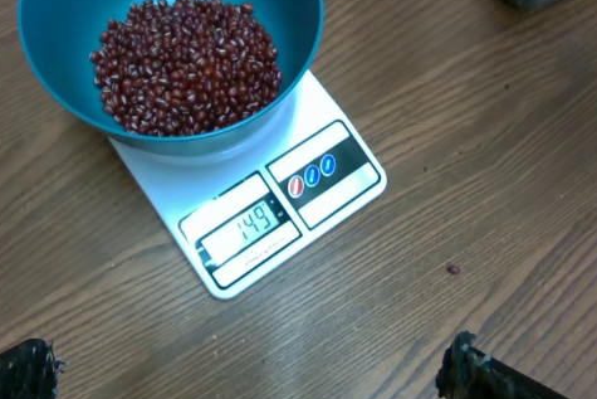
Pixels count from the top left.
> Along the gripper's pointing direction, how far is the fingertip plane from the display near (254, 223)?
The display near (254, 223) is 18.2 centimeters ahead.
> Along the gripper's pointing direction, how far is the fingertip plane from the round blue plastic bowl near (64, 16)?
The round blue plastic bowl near (64, 16) is 20.6 centimeters ahead.
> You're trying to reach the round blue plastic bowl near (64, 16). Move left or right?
Confirmed: left.
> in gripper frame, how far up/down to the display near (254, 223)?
The up/down move of the end effector in its own frame that lines it up with the display near (254, 223) is 5.5 centimeters down.
